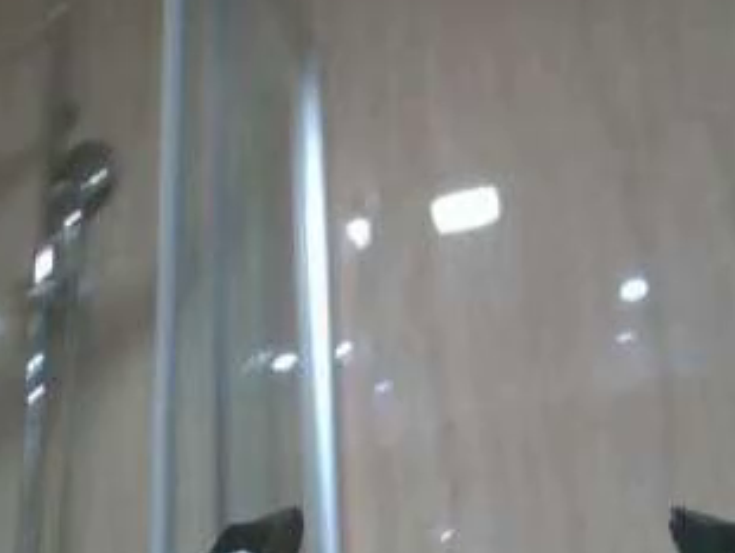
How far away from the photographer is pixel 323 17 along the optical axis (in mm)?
1469

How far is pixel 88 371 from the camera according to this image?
1391mm

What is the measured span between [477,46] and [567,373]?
477 millimetres

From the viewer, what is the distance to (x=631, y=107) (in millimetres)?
1281

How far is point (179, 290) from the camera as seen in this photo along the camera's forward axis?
85.5 centimetres

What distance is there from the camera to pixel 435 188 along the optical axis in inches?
52.21

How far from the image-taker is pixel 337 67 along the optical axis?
143.3 cm

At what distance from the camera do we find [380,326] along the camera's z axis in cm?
128.9

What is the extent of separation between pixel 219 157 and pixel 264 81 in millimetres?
275

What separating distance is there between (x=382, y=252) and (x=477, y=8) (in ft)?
1.271

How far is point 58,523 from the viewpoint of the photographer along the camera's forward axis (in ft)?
4.352

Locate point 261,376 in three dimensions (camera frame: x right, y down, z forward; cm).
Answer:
(-14.0, 10.1, 106.0)

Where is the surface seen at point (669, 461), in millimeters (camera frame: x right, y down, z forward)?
(460, 212, 1131)

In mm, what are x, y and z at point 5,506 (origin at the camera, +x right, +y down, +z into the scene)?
(-603, 290, 1358)

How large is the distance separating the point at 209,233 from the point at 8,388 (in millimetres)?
669

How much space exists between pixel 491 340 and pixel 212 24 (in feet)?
1.821

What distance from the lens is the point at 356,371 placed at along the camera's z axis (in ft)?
4.197

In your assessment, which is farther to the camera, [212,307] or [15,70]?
[15,70]

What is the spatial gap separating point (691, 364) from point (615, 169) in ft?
0.898

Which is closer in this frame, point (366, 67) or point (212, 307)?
point (212, 307)
